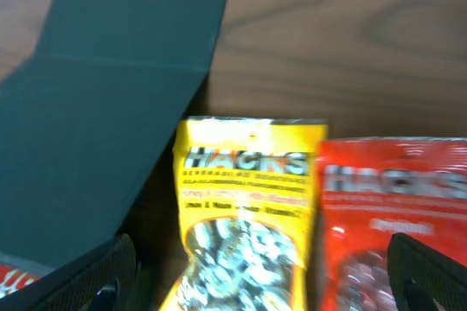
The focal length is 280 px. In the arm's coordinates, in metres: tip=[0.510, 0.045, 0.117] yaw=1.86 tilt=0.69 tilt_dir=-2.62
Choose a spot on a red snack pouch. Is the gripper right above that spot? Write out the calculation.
Red snack pouch: at (413, 186)
Going straight down, the gripper lands at: (284, 240)
Error right in the picture ≈ 0.083 m
Error up in the picture ≈ 0.035 m
Picture right, in the arm's axes = (cos(yaw), sin(yaw)) = (cos(1.86), sin(1.86)) = (-0.285, 0.958)
Picture up, in the arm's axes = (-sin(yaw), cos(yaw)) = (-0.958, -0.285)
Move = error right × picture right + error up × picture up = 0.083 × (-0.285, 0.958) + 0.035 × (-0.958, -0.285) = (-0.057, 0.070) m
Goal = tip + move = (0.510, 0.045) + (-0.057, 0.070) = (0.453, 0.115) m
Length of the move = √((-0.057)² + 0.070²) = 0.090 m
Lined up (within 0.02 m)? 0.090 ≥ 0.02, so no
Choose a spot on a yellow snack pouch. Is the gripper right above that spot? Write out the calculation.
Yellow snack pouch: at (245, 172)
Going straight down, the gripper lands at: (284, 240)
Error right in the picture ≈ -0.027 m
Error up in the picture ≈ 0.047 m
Picture right, in the arm's axes = (cos(yaw), sin(yaw)) = (cos(1.86), sin(1.86)) = (-0.285, 0.958)
Picture up, in the arm's axes = (-sin(yaw), cos(yaw)) = (-0.958, -0.285)
Move = error right × picture right + error up × picture up = -0.027 × (-0.285, 0.958) + 0.047 × (-0.958, -0.285) = (-0.037, -0.039) m
Goal = tip + move = (0.510, 0.045) + (-0.037, -0.039) = (0.473, 0.006) m
Length of the move = √((-0.037)² + (-0.039)²) = 0.054 m
Lined up (within 0.02 m)? 0.054 ≥ 0.02, so no
